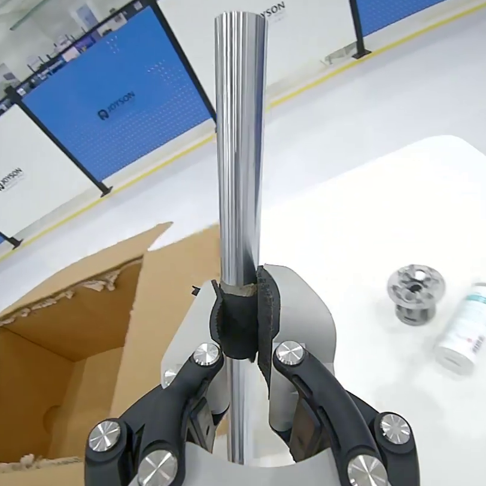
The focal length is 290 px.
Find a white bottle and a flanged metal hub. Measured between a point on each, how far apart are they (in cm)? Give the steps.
White bottle: pixel (471, 328), depth ~ 27.1 cm
Flanged metal hub: pixel (416, 294), depth ~ 29.8 cm
Difference in the image plane ~ 5.4 cm
Depth difference = 29.8 - 27.1 = 2.7 cm
Distance = sqrt(difference in the image plane**2 + depth difference**2) = sqrt(5.4**2 + 2.7**2) = 6.0 cm
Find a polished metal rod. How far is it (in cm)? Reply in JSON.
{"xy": [240, 149], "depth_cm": 10.4}
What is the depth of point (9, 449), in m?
0.382
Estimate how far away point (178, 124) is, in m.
2.674
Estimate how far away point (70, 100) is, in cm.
238.5
